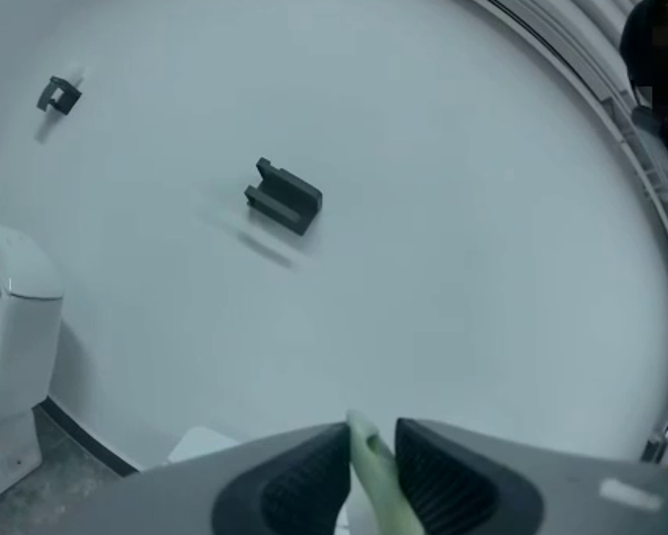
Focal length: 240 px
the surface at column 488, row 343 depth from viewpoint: 63.0cm
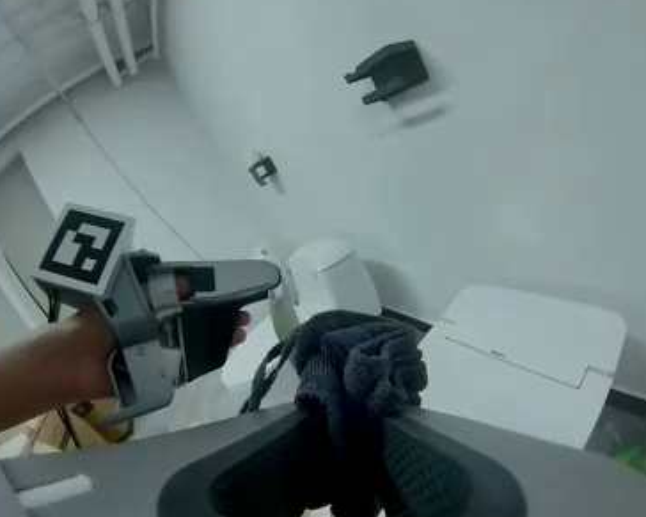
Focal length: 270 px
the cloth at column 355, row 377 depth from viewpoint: 9.2cm
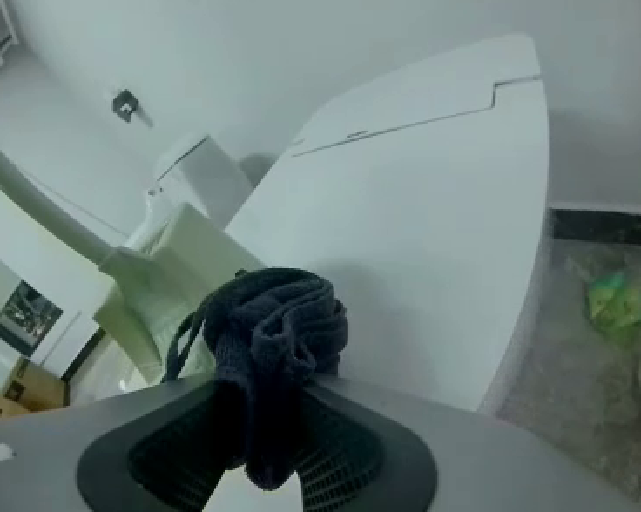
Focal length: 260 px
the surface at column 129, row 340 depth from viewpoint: 13.7cm
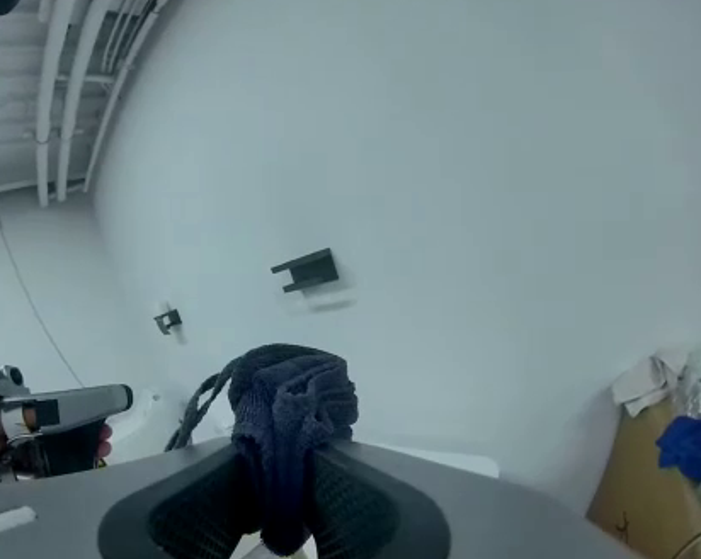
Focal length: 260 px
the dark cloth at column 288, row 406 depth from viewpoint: 8.7cm
